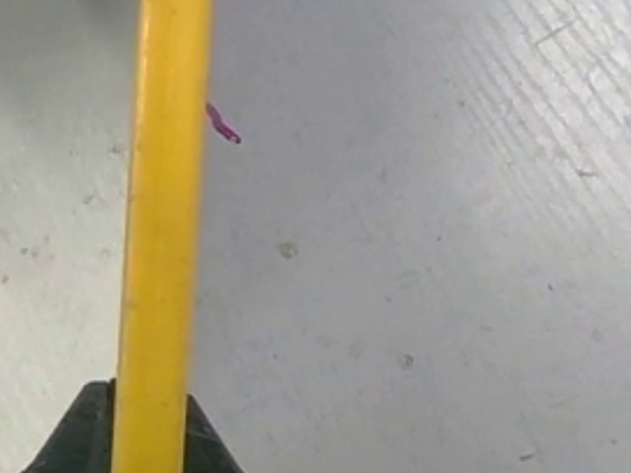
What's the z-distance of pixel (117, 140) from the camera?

290 mm, roughly.

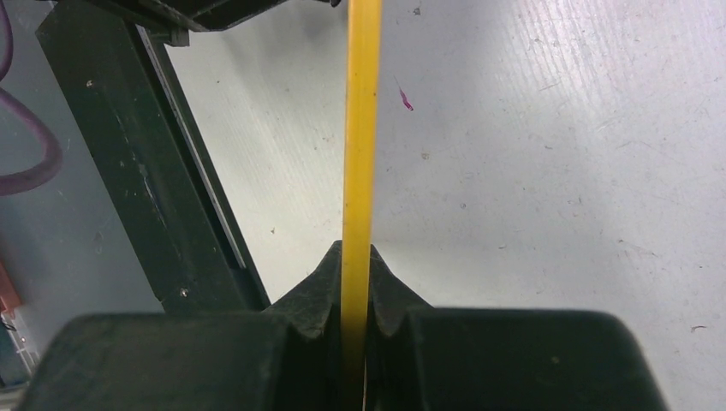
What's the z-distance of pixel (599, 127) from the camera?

213 mm, roughly.

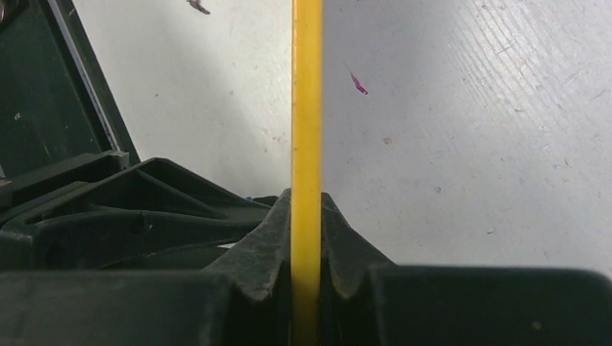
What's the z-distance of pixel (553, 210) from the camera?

234 mm, roughly.

